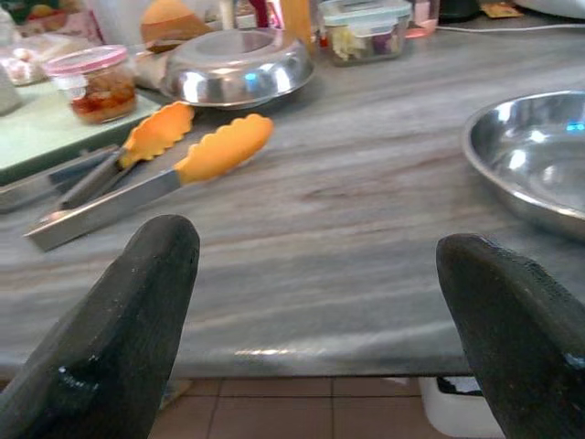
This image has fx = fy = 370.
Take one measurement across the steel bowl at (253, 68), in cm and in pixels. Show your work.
Actual size ≈ 15.7 cm
Edge pixels: (166, 71), (313, 66)
Size in pixels = sqrt((313 - 166)^2 + (71 - 66)^2) = 147 px
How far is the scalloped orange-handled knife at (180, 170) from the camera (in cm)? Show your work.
Actual size ≈ 19.1 cm
Edge pixels: (37, 244), (273, 124)
Size in pixels = sqrt((273 - 37)^2 + (244 - 124)^2) = 265 px
Depth = focal length * actual size / size in pixels = 370 * 19.1 / 265 = 26.7 cm
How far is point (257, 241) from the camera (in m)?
0.224
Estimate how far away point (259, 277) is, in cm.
20.1
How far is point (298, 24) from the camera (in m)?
0.464
